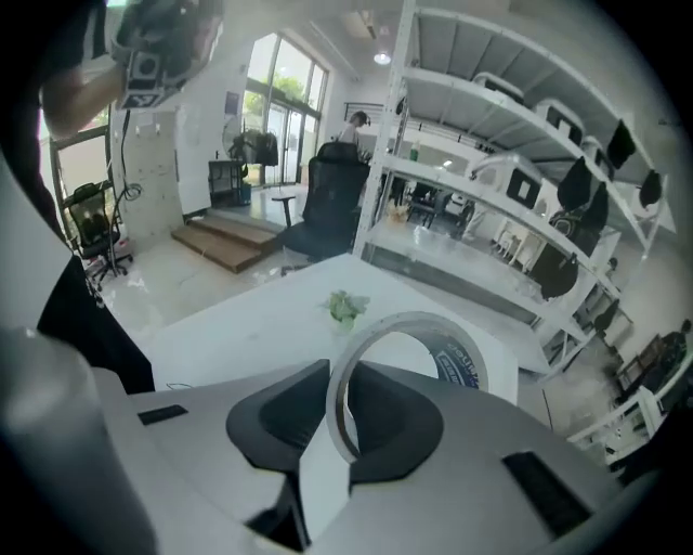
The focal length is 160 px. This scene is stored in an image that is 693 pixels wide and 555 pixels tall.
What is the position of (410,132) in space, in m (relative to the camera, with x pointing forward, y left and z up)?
(4.153, -2.111, 4.833)

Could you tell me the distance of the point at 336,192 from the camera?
1.205 m

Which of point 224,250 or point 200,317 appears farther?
point 224,250

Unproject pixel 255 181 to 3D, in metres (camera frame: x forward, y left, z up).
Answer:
(3.188, 2.137, 2.260)

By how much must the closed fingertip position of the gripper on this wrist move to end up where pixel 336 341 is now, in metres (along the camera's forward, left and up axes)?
(0.203, 0.014, -0.071)

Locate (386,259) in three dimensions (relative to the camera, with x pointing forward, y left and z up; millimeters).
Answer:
(1800, -436, 215)

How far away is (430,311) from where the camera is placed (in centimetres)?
42.0

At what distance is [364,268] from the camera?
1.773 feet

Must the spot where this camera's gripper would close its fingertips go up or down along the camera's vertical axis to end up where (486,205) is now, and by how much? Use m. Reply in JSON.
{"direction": "up", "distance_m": 0.419}

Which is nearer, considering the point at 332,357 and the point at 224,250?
the point at 332,357

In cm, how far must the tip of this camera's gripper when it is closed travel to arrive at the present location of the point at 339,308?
17.6

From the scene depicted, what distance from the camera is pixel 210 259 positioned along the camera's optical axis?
55.21 inches

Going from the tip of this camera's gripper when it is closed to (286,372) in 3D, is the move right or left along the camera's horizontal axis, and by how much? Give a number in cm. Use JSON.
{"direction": "left", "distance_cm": 9.5}

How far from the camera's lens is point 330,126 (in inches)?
165.10

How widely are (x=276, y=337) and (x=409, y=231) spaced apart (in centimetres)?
101.6

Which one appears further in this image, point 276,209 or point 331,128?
point 331,128

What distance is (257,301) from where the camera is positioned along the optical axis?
349 millimetres

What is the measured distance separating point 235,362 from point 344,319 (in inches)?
8.23

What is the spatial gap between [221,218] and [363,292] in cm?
242.5

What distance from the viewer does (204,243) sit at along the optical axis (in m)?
1.488

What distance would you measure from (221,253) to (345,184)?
1364mm

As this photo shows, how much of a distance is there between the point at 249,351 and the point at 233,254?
1.558 m

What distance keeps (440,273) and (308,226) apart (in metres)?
1.498

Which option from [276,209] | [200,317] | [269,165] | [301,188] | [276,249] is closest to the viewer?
[200,317]

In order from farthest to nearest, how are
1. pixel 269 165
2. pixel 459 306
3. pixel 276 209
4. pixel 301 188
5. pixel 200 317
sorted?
pixel 301 188 > pixel 269 165 > pixel 276 209 > pixel 459 306 > pixel 200 317

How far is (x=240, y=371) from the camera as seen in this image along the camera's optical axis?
226mm

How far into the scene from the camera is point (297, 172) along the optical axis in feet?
13.830
